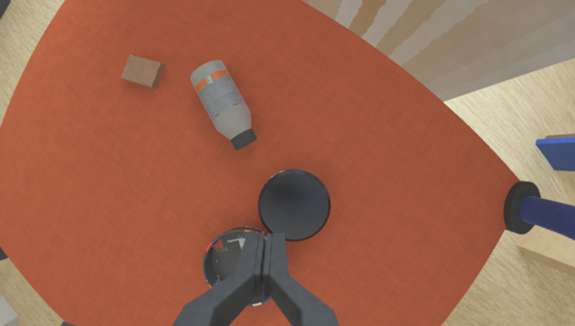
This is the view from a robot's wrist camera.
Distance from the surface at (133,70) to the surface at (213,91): 5.4 inches
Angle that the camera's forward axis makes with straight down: 1°
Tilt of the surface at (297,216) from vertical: 90°
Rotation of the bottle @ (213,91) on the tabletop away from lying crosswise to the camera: 60°
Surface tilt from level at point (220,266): 0°
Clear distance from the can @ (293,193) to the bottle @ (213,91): 1.9 inches
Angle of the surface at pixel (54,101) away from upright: 90°
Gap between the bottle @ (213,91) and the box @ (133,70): 2.2 inches
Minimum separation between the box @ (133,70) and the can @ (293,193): 7.7 inches
